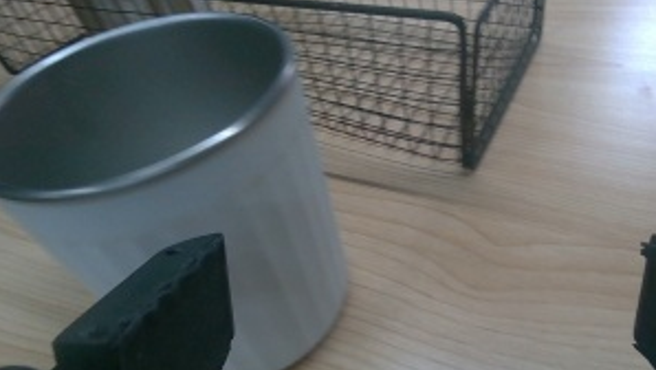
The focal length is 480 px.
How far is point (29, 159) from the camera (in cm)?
13.3
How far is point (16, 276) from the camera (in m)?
0.227
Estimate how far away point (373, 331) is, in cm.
18.6
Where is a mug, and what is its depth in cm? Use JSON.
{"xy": [161, 172], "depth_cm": 9.8}
